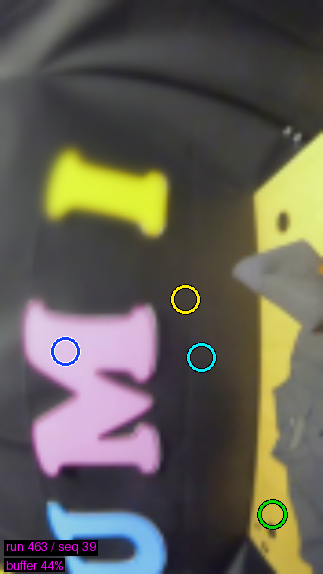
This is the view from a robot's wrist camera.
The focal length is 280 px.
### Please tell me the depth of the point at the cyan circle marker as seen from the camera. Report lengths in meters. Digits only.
0.60

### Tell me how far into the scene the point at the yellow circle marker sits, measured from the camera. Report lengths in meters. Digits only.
0.60

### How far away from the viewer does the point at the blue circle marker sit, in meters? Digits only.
0.50

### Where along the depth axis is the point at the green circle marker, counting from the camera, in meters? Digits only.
0.50

